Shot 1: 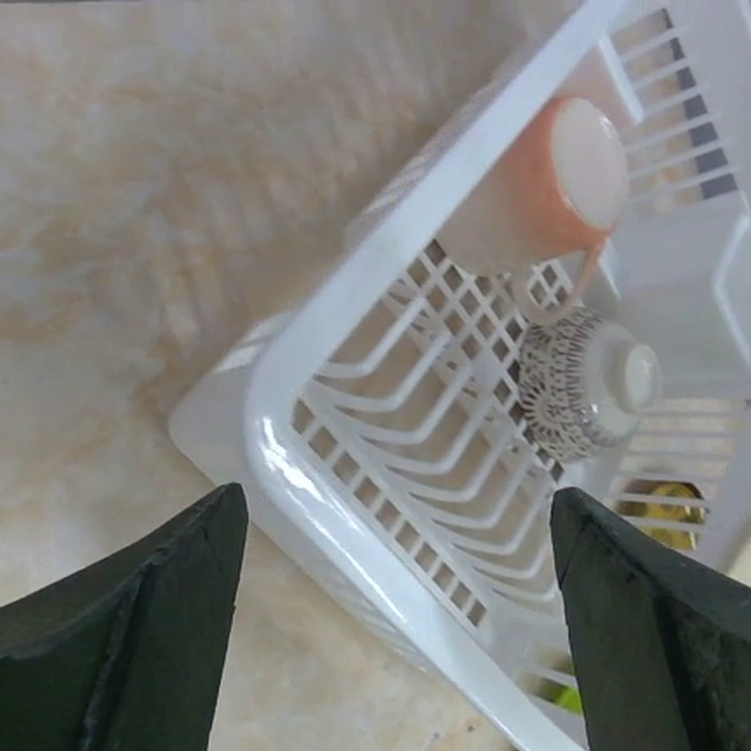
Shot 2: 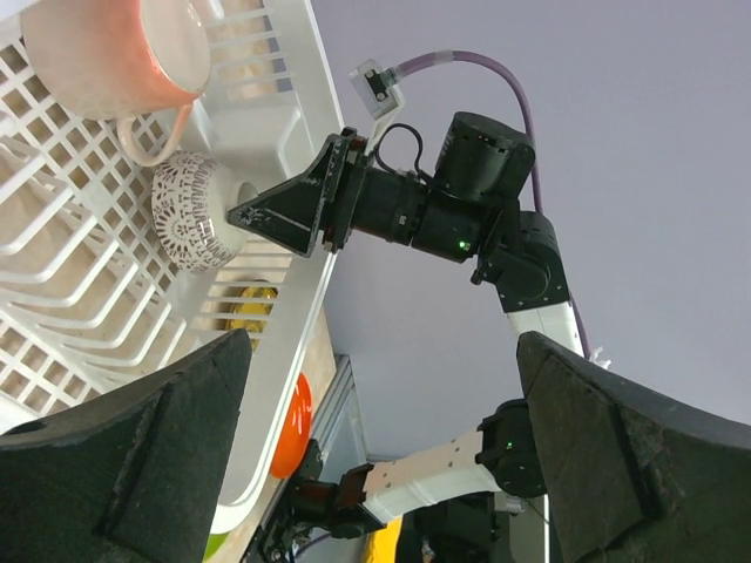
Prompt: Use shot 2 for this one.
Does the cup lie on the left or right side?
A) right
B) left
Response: B

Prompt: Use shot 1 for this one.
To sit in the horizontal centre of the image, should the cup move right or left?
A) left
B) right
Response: A

